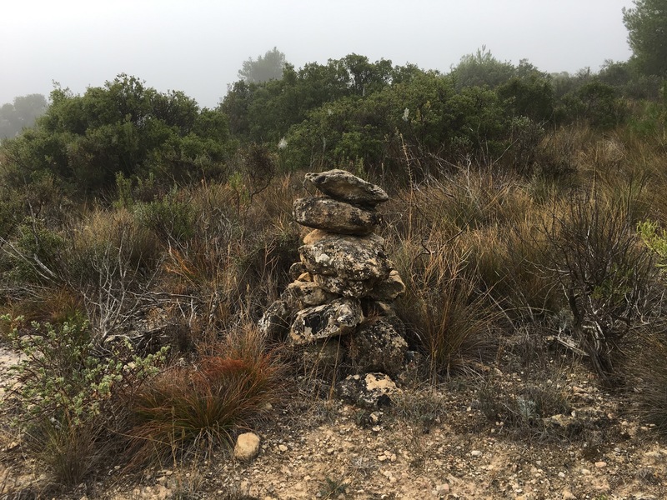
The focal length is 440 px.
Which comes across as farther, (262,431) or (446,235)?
(446,235)

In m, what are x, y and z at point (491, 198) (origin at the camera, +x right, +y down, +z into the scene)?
(1.73, -0.56, 4.80)

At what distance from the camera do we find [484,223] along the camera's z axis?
4.67m

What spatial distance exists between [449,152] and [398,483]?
5442 millimetres

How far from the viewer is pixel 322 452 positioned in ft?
7.75

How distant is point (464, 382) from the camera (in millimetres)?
2779

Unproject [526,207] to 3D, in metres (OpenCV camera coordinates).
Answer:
(2.03, -0.45, 4.61)

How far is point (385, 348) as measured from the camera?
2.92m

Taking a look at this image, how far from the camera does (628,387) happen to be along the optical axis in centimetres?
252

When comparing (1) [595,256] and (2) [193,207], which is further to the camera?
(2) [193,207]

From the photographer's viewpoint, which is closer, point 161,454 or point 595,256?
point 161,454

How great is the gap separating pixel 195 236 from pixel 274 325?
2044 mm

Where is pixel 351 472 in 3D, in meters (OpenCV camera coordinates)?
(0.09, 1.12, 2.21)

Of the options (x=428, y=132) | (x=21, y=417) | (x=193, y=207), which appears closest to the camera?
(x=21, y=417)

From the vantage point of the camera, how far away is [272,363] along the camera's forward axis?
114 inches

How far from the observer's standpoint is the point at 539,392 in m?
2.51

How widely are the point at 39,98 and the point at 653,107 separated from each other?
8025cm

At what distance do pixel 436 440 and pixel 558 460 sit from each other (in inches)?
23.5

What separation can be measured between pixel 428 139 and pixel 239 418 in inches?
218

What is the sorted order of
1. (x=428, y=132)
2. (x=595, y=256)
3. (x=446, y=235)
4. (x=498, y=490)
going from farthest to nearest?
(x=428, y=132) → (x=446, y=235) → (x=595, y=256) → (x=498, y=490)

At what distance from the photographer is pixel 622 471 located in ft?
6.75

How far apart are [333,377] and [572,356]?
1614 millimetres

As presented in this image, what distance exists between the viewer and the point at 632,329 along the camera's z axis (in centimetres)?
271
